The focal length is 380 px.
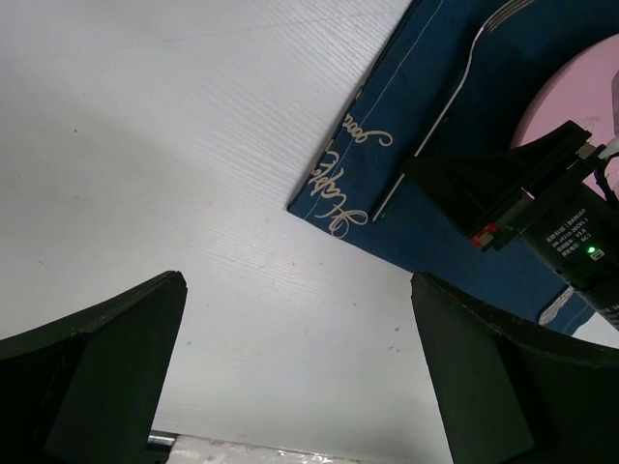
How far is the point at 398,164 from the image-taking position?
12.68 inches

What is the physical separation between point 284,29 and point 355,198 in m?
0.14

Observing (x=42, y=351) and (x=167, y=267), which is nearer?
(x=42, y=351)

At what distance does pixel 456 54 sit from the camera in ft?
0.96

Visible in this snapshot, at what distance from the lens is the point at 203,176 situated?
0.28m

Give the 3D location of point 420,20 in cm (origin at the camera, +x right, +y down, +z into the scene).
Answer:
(7.8, -15.7, 27.2)

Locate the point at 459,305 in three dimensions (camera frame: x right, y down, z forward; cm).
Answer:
(4.0, 1.9, 10.3)

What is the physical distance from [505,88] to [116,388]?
0.35 meters

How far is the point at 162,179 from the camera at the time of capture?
27.5cm

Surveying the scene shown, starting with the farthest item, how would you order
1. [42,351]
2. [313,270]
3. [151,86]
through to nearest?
[313,270] > [151,86] > [42,351]

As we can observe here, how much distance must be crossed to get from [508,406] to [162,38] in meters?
0.26

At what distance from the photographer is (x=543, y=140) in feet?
0.81

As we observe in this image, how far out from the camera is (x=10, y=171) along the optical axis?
24.5 centimetres

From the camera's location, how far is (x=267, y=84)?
0.27 metres

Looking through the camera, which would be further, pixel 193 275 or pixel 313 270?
pixel 313 270

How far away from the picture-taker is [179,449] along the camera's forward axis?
0.41 meters

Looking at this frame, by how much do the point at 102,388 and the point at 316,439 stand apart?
44.0cm

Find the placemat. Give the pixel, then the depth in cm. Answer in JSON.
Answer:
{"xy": [427, 86], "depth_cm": 29.7}
